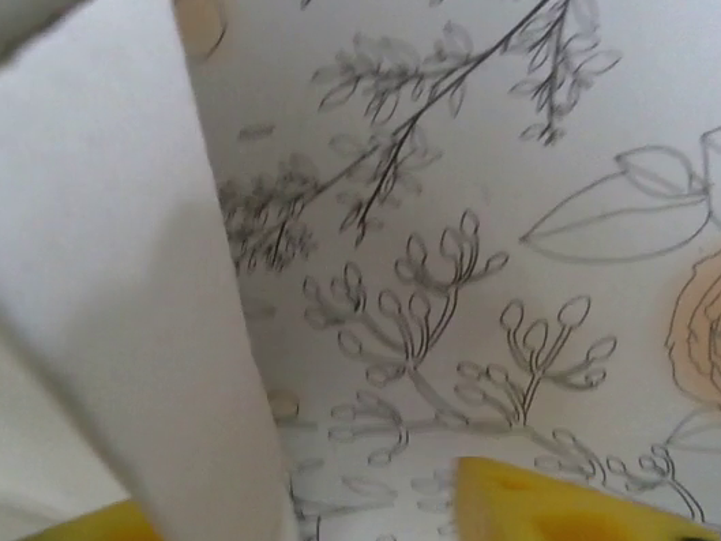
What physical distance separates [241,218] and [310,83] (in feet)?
0.084

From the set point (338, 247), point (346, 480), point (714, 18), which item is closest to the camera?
point (714, 18)

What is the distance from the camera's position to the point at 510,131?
0.256 ft

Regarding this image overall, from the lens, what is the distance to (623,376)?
0.294 ft

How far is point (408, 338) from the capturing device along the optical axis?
0.095 meters

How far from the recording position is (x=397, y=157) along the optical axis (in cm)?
8.3

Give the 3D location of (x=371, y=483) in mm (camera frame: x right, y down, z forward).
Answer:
(2, 45, 111)

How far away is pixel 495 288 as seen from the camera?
3.47 inches

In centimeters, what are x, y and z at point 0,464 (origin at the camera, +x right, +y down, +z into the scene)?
(-7.8, 4.2, 11.3)

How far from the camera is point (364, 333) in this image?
0.096m

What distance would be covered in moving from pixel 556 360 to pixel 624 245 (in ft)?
0.074

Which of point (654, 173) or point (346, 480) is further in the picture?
point (346, 480)

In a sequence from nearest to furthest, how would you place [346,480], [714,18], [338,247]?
[714,18]
[338,247]
[346,480]

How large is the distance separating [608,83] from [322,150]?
42mm

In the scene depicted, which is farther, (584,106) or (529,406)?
(529,406)

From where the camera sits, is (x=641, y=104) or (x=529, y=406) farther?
(x=529, y=406)

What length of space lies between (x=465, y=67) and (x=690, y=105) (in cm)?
3.1

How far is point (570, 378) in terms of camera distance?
3.61 inches

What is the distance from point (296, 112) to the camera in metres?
0.083

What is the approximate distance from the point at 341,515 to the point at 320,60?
0.305ft

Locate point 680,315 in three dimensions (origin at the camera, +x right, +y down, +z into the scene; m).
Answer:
(0.050, 0.007, 0.084)

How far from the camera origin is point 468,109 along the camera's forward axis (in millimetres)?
78

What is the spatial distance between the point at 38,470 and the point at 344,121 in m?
0.099
